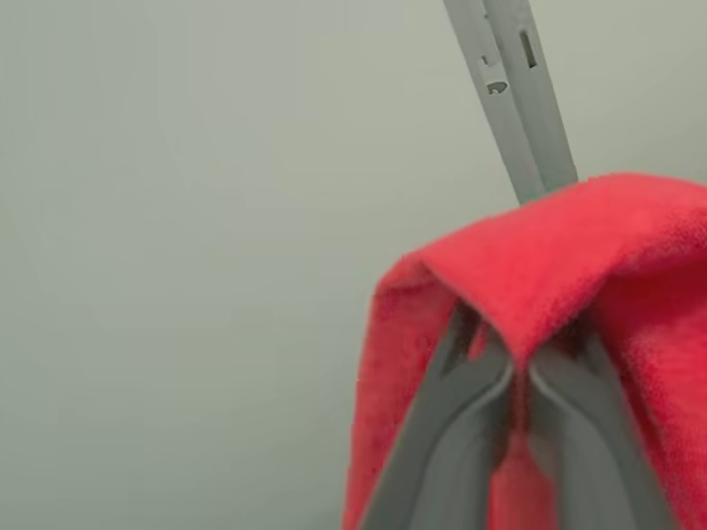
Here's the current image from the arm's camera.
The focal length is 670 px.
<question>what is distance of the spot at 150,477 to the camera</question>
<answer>It's about 64.9 cm away.</answer>
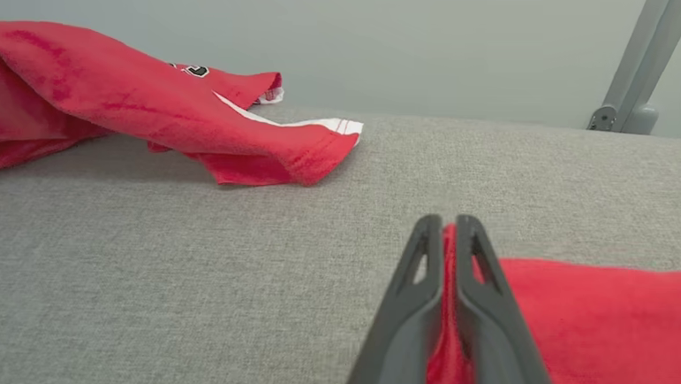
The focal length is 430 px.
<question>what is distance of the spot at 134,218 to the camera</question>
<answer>It's about 25.0 cm away.</answer>
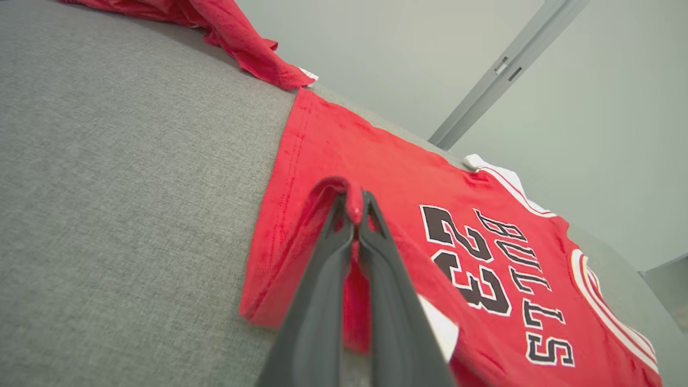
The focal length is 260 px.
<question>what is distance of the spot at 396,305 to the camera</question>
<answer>It's about 6.3 cm away.</answer>
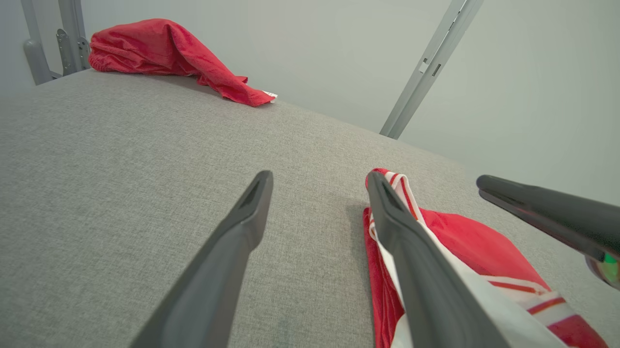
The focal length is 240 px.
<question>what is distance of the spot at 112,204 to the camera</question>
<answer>It's about 18.4 cm away.</answer>
